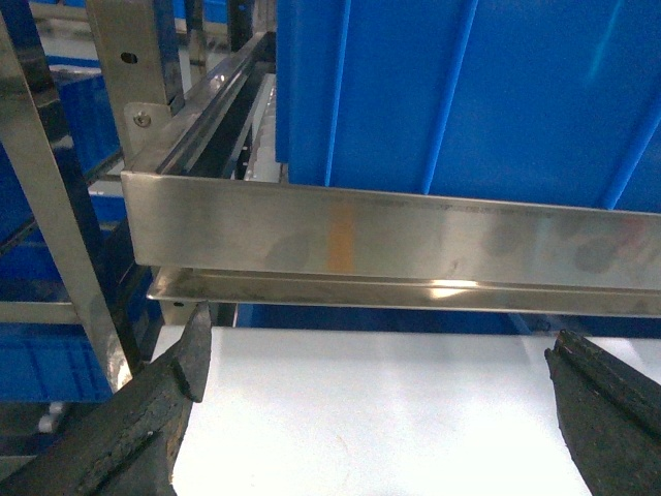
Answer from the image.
Quick one: depth of the steel shelf rail seen at column 228, row 240?
A: 0.17 metres
B: 0.28 metres
=> B
How far is the steel shelf rail seen at column 228, row 240 displaced sideways from the gripper fingers?
A: right: 0.08 metres
B: left: 0.08 metres
=> B
